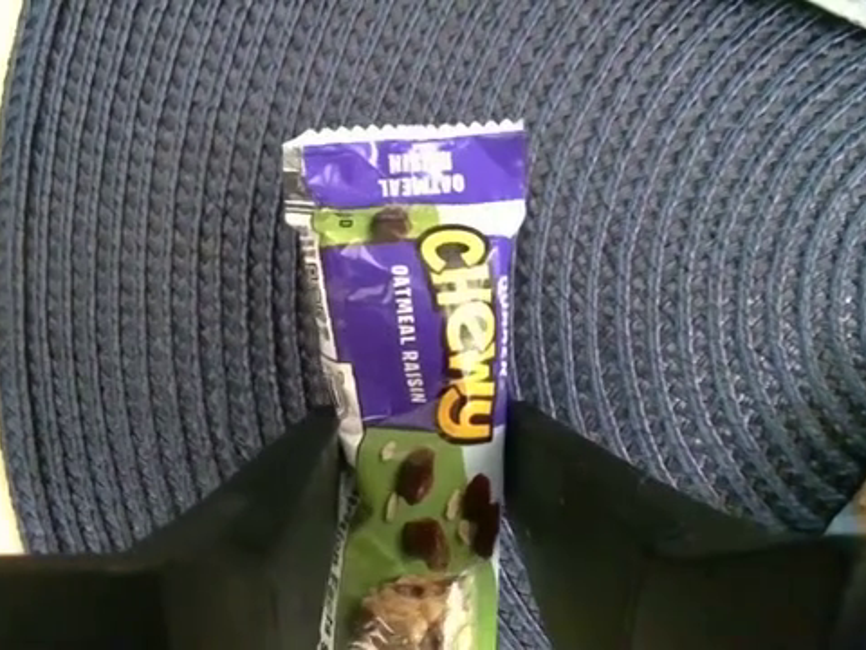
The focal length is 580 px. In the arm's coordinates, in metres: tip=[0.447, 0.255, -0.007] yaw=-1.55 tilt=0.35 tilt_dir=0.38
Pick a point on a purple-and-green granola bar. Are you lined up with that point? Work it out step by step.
Purple-and-green granola bar: at (414, 390)
Where the gripper would land: (417, 425)
Error right in the image: about 0.000 m
Error up in the image: about 0.010 m
Image right, in the arm's axes = (cos(yaw), sin(yaw)) = (cos(-1.55), sin(-1.55)) = (0.021, -1.000)
Image up, in the arm's axes = (-sin(yaw), cos(yaw)) = (1.000, 0.021)
Move = error right * image right + error up * image up = 0.000 * (0.021, -1.000) + 0.010 * (1.000, 0.021) = (0.010, 0.000) m
Goal = tip + move = (0.447, 0.255) + (0.010, 0.000) = (0.457, 0.255) m
Length of the move = sqrt(0.010^2 + 0.000^2) = 0.010 m
Lined up (within 0.02 m)? 0.010 < 0.02, so yes
